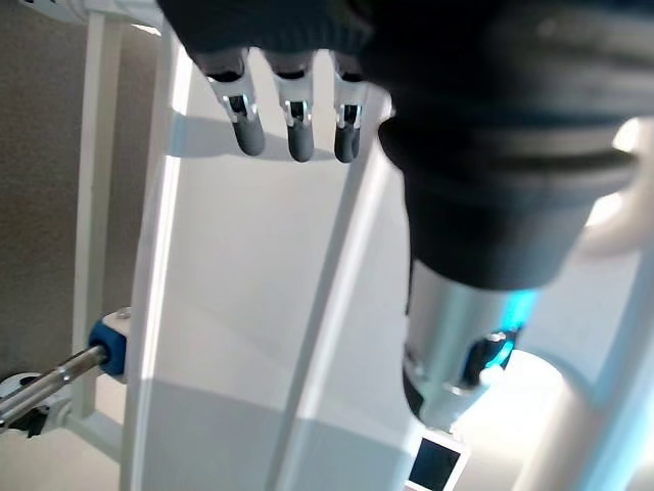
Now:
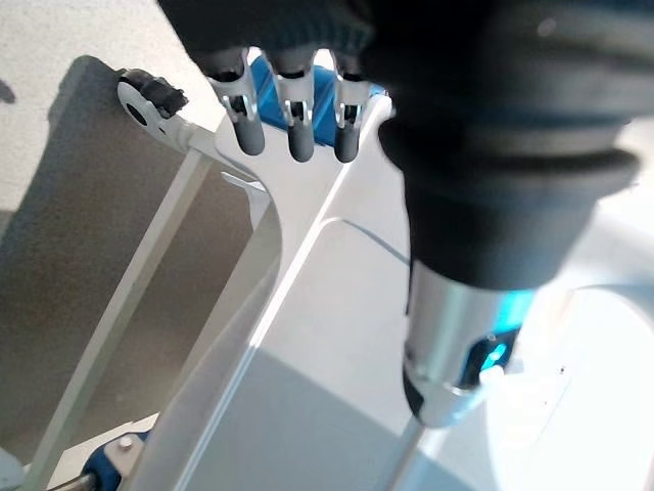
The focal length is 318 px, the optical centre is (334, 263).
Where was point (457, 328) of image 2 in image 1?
on the gripper
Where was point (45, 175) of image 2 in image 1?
out of view
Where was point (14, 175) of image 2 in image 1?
out of view
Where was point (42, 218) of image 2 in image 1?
out of view
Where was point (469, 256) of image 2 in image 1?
on the gripper
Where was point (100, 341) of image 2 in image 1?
[84, 256]
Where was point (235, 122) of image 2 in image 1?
on the gripper
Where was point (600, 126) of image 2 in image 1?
on the gripper
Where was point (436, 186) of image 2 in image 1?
on the gripper
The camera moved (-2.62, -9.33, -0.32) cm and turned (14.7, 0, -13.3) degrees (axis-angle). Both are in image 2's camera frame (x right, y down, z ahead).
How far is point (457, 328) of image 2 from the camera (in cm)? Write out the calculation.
In image 1: it moves with the camera, so can't triangulate
Estimated depth ≈ 7.4 cm
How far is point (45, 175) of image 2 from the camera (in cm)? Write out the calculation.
In image 1: out of view, so can't triangulate
Estimated depth ≈ 45.6 cm
